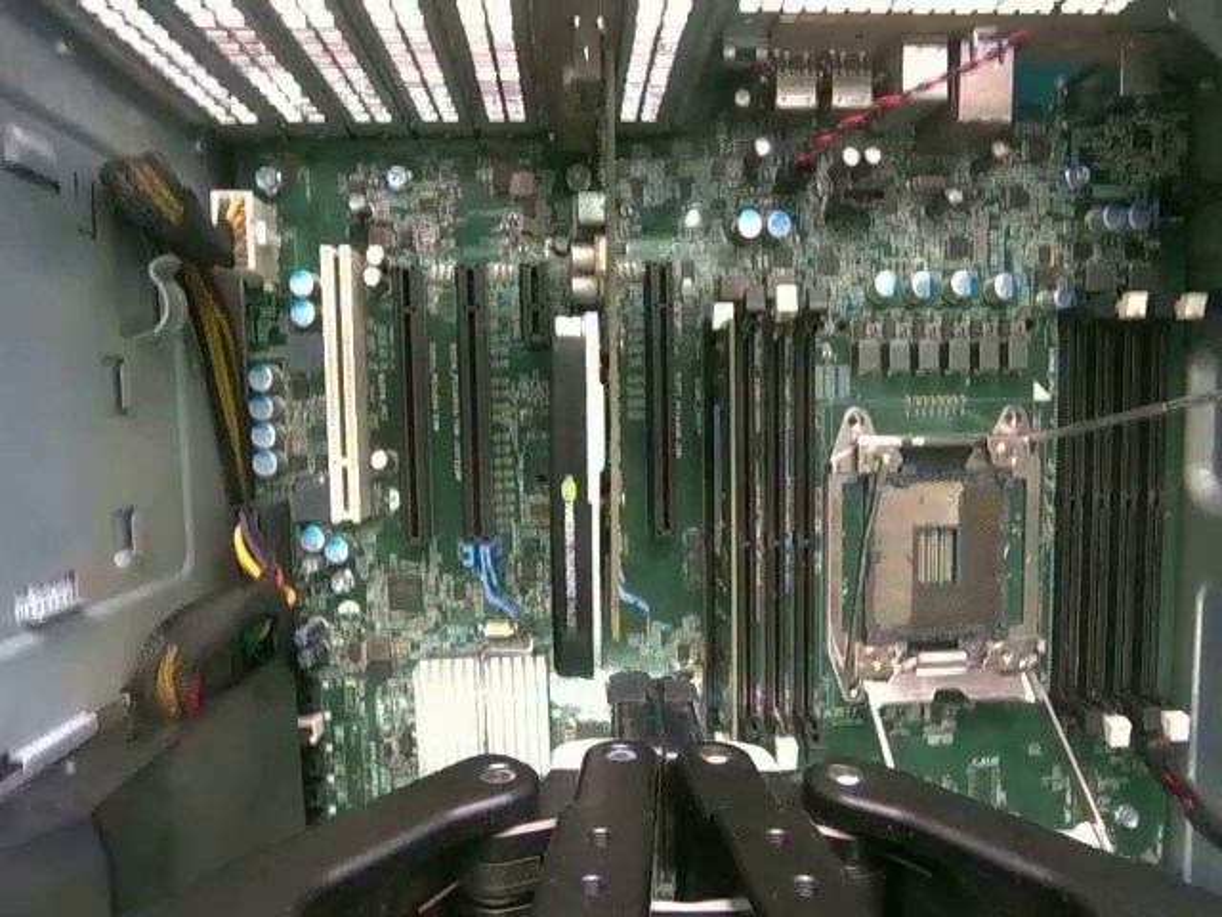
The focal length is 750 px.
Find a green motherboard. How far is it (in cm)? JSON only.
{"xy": [902, 209], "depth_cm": 25.3}
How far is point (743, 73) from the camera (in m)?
0.23
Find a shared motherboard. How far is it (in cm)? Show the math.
Pixel: (821, 358)
Endpoints: (255, 443), (1173, 462)
Size in pixels = √((1173 − 255)² + (462 − 443)²) = 918 px
Real size ≈ 31.4 cm
Distance = focal length × real size / size in pixels = 750 × 31.4 / 918 = 25.7 cm
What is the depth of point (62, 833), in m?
0.13
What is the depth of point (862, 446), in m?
0.25
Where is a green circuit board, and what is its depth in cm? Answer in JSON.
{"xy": [489, 205], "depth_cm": 24.6}
